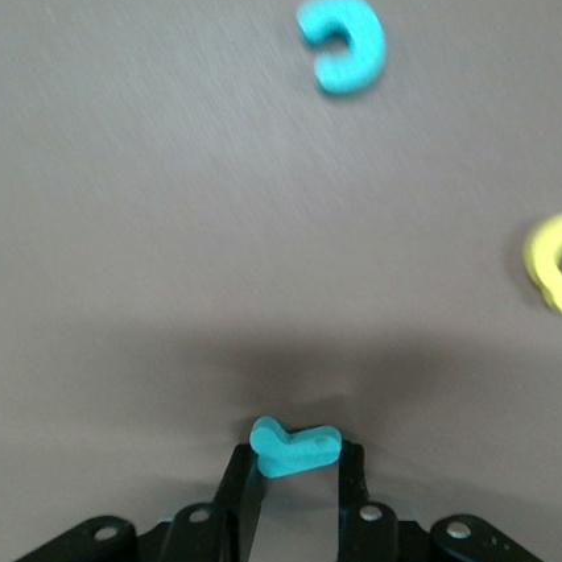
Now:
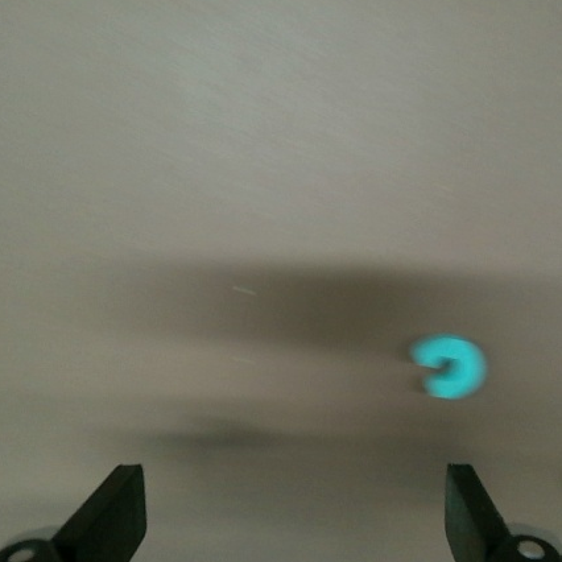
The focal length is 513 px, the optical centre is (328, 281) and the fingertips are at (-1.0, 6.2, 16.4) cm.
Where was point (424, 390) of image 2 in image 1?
[317, 80]
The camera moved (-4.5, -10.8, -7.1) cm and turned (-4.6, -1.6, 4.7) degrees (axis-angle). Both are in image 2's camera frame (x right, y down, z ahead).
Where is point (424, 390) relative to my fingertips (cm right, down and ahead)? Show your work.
In image 1: (317, 80)
Lens distortion: small
Without the rotation = (317, 80) rotated by (4.6, 1.6, -4.7) degrees = (312, 32)
Shift in y = 32 − 390 = -358 px
Pixels from centre = 32 − 281 = -249 px
Depth = (focal length × move down − pixels from centre × move ahead) / shift = (513 × (-10.8) − (-249) × (-7.1)) / (-358) = (-5540.4 − 1767.9) / (-358) = -7308.3 / (-358) = 20.4 cm
Right of the camera = (x − centre x) × depth / focal length = (424 − 328) × 20.4 / 513 = 3.8 cm
Down from the camera = (y − centre y) × depth / focal length = (390 − 281) × 20.4 / 513 = 4.3 cm
Offset = (right, down, depth) − fingertips = (3.8, 4.3, 20.4) − (-1.0, 6.2, 16.4) = (4.8, -1.9, 4.0) cm
Would closing now pinch that exact spot? no
